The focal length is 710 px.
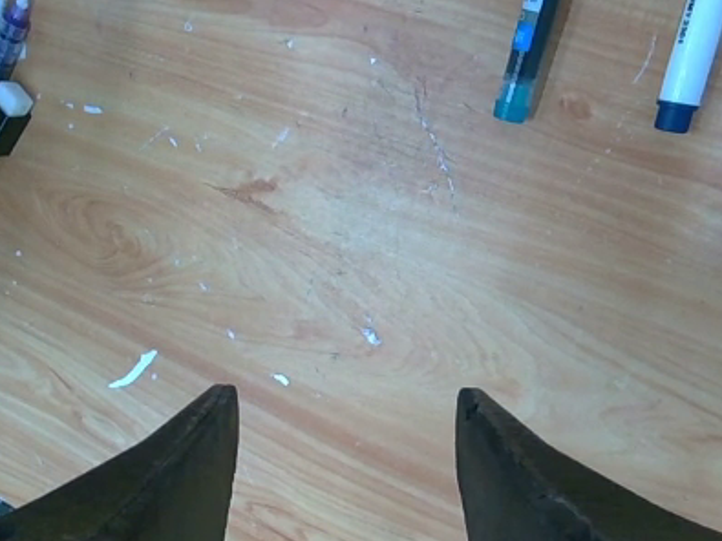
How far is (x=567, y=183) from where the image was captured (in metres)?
0.212

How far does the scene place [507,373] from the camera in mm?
233

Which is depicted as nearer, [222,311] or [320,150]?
[320,150]

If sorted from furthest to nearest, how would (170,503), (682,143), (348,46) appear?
(348,46)
(682,143)
(170,503)

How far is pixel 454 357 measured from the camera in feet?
0.785

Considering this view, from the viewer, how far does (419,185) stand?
230 mm

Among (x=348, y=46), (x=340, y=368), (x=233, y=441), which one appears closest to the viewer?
(x=233, y=441)

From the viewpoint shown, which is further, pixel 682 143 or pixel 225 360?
pixel 225 360

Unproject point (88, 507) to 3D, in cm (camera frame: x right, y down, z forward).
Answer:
(-3.2, 2.8, 8.2)

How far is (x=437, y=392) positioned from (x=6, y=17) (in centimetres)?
21.4

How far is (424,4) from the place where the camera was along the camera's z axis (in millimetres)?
216

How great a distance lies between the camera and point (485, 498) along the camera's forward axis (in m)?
0.117

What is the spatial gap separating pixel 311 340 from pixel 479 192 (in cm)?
8.3

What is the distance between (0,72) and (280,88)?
12.1cm

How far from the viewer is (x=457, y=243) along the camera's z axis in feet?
0.753

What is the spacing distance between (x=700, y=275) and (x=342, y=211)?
0.112 meters

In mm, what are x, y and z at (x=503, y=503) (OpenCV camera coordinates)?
(21, 34, 103)

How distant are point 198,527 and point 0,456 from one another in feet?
0.948

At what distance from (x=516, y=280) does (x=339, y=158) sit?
7.0cm

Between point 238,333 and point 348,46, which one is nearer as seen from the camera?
point 348,46

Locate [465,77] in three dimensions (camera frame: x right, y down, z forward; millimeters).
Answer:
(31, -57, 216)

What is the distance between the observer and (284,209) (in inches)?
9.87

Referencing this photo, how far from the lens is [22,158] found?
0.959 feet
